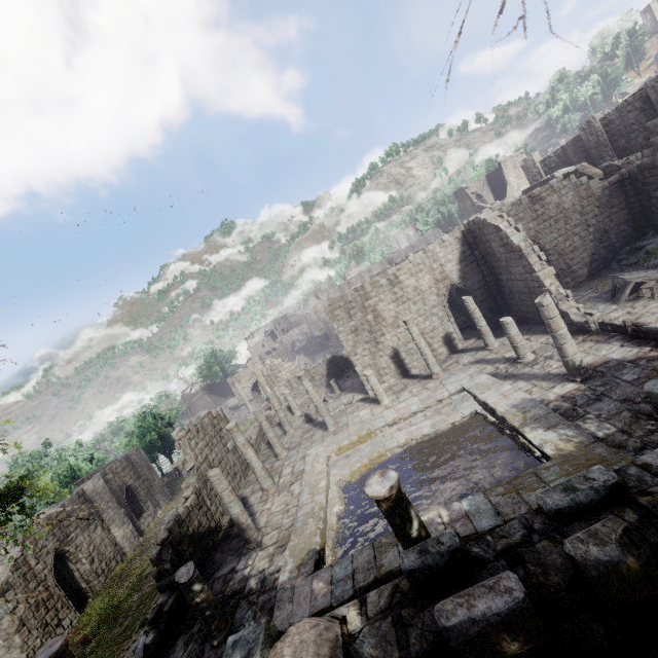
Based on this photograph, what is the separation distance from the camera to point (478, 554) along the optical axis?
9.04ft

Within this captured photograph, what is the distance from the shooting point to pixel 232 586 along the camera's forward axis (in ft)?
37.4

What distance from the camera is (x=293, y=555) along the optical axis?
35.1ft

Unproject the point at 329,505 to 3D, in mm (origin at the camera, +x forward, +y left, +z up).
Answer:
(13359, -21, -7160)

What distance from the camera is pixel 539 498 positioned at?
2785 millimetres

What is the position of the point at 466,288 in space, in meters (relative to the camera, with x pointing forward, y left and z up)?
(21.25, -8.87, 2.62)

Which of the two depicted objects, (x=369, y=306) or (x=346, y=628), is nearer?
(x=346, y=628)

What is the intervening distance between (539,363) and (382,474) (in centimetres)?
1236

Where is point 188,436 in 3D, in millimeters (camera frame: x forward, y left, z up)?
(16859, 7192, -5506)

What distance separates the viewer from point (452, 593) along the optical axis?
2.57 meters

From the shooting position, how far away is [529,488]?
827cm

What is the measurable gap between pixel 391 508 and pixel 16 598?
77.3 feet

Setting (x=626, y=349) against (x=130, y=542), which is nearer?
(x=626, y=349)

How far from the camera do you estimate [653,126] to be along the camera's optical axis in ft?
56.3

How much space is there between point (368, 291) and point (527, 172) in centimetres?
2239

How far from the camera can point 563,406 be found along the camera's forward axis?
11.0 meters

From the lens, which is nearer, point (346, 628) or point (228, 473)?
point (346, 628)

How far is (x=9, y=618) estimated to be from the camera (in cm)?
1642

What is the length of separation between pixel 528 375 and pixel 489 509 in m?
7.65

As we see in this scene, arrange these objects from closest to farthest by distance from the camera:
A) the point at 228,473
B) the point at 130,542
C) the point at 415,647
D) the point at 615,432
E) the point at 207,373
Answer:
the point at 415,647, the point at 615,432, the point at 228,473, the point at 130,542, the point at 207,373

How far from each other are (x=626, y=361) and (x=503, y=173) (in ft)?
108

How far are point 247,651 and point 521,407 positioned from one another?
37.9 feet

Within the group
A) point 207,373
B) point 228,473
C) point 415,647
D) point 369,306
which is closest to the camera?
point 415,647
